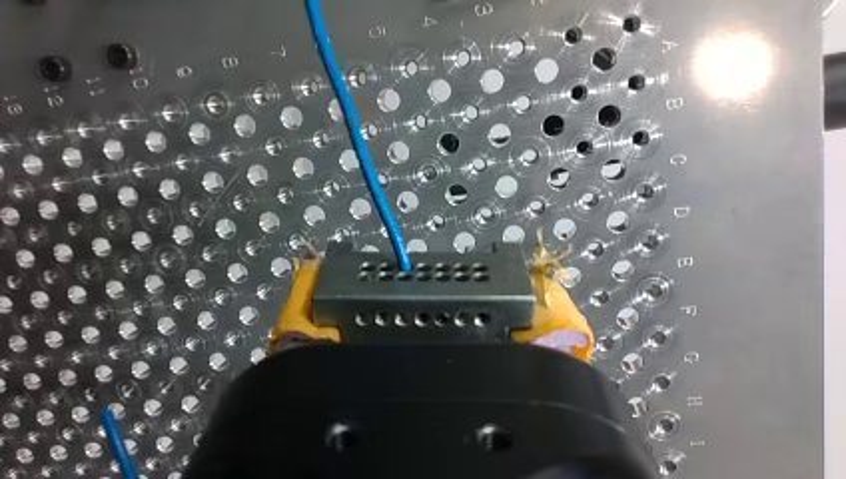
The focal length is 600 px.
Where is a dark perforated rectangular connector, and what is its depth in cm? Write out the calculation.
Location: (459, 300)
Edges: (313, 300), (531, 292)
Size in the image = √((531 - 313)² + (300 - 292)²) = 218 px
True size ≈ 4.1 cm
Distance from the camera = focal length · true size / size in the image = 600 · 4.1 / 218 = 11.3 cm
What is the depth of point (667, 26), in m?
0.21
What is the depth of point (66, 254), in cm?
27.2
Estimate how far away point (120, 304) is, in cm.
27.5
